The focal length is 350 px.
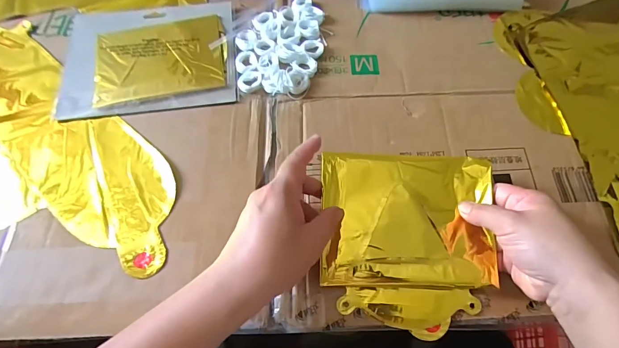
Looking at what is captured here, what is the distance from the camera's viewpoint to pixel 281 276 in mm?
256

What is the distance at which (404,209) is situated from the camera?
0.32 metres

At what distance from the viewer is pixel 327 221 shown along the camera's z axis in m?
0.29

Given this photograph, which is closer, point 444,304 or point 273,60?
point 444,304

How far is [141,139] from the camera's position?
396mm

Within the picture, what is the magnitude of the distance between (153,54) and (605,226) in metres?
0.53

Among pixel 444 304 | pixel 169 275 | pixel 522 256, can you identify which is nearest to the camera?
pixel 522 256

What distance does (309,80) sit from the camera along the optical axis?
0.42 m

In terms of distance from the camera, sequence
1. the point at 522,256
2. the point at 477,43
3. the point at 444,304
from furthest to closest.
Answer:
the point at 477,43
the point at 444,304
the point at 522,256

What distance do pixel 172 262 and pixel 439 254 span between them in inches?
9.60

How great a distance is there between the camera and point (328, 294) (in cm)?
31.3

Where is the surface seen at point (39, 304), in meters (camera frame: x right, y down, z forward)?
(-0.232, 0.113, 0.321)

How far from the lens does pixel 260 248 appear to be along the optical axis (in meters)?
0.25

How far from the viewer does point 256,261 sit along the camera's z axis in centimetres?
25.0

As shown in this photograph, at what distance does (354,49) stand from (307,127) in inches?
5.14

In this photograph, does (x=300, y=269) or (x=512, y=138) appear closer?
(x=300, y=269)

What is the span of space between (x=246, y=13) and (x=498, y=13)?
1.115 ft

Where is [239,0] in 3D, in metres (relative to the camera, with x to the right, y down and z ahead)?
(-0.094, -0.237, 0.507)

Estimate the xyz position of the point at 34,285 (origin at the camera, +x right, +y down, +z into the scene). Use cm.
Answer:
(-24.4, 10.0, 33.3)

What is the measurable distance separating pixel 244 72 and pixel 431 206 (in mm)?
266

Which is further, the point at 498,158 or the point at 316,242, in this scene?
the point at 498,158

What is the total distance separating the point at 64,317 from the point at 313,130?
0.28 metres

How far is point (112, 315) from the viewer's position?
31.7 centimetres
